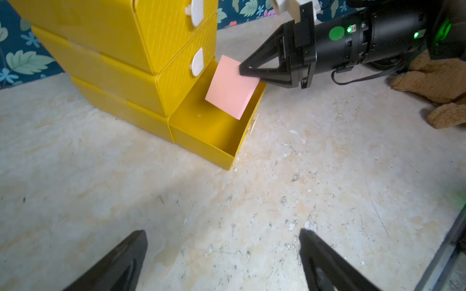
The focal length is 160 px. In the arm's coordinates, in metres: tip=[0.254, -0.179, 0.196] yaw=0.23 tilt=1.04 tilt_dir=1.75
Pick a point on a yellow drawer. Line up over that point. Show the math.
Yellow drawer: at (139, 31)
Spot straight below the gripper: (215, 251)
Offset right in the picture ≈ -0.082 m
Offset up in the picture ≈ 0.159 m
Picture right, in the arm's axes = (cos(yaw), sin(yaw)) = (cos(0.23), sin(0.23)) = (0.974, 0.228)
Picture up, in the arm's axes = (-sin(yaw), cos(yaw)) = (-0.228, 0.974)
Move = offset right × picture right + offset up × picture up = -0.082 × (0.974, 0.228) + 0.159 × (-0.228, 0.974) = (-0.116, 0.136) m
Target = tip + move = (0.254, -0.179) + (-0.116, 0.136) = (0.138, -0.043) m
Distance to move = √((-0.116)² + 0.136²) = 0.179 m
Already lined up (within 0.02 m)? 0.179 ≥ 0.02, so no
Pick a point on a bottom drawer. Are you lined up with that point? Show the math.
Bottom drawer: at (127, 110)
Spot straight below the gripper: (215, 251)
Offset right in the picture ≈ -0.163 m
Offset up in the picture ≈ 0.196 m
Picture right, in the arm's axes = (cos(yaw), sin(yaw)) = (cos(0.23), sin(0.23)) = (0.974, 0.228)
Picture up, in the arm's axes = (-sin(yaw), cos(yaw)) = (-0.228, 0.974)
Move = offset right × picture right + offset up × picture up = -0.163 × (0.974, 0.228) + 0.196 × (-0.228, 0.974) = (-0.203, 0.154) m
Target = tip + move = (0.254, -0.179) + (-0.203, 0.154) = (0.051, -0.025) m
Distance to move = √((-0.203)² + 0.154²) = 0.255 m
Lined up (within 0.02 m)? 0.255 ≥ 0.02, so no
